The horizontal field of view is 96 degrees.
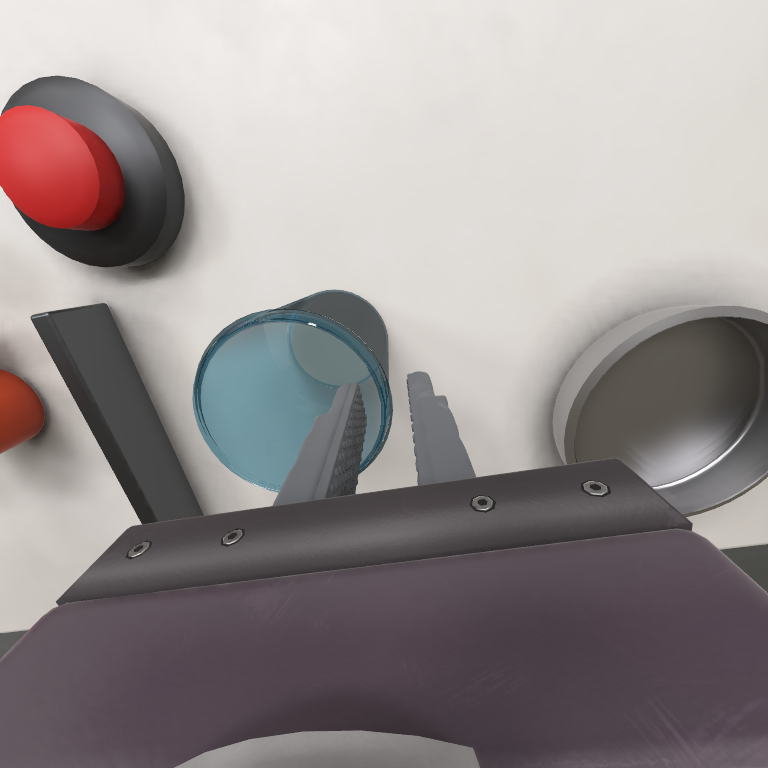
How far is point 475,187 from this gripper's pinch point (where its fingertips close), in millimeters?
180

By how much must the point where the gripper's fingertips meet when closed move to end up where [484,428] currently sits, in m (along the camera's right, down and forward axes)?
(0.093, 0.034, 0.137)

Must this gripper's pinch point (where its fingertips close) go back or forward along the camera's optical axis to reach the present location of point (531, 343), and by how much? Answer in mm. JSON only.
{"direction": "forward", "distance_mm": 108}

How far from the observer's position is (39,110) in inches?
7.91

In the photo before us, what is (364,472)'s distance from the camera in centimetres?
34.3

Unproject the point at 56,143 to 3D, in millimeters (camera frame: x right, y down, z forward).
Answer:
(-194, -143, 203)

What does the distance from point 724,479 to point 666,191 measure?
257 mm

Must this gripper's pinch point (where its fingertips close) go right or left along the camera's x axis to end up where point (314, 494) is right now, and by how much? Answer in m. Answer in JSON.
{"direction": "left", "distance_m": 0.021}

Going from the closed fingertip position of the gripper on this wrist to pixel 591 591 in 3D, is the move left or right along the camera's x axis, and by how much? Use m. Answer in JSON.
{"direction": "right", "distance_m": 0.026}

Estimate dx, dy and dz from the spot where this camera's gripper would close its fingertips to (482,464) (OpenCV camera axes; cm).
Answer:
(9.5, 7.1, 15.1)

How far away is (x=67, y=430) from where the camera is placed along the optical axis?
1.099 feet

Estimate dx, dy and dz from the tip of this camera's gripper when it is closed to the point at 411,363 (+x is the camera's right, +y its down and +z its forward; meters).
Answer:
(0.023, -0.026, 0.117)

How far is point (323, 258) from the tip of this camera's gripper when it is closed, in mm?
148

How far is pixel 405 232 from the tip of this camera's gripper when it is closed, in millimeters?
149

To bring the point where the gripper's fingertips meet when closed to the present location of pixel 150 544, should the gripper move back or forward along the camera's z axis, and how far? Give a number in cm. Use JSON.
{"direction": "back", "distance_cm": 11.3}

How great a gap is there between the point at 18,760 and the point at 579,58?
0.362 metres

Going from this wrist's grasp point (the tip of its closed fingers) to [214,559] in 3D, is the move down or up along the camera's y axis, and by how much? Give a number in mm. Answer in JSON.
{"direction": "down", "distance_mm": 25}

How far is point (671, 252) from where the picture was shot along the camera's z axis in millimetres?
266

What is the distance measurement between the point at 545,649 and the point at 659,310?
315 mm

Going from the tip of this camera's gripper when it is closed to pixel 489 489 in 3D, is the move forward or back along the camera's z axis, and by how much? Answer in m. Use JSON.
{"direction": "back", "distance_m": 0.117}
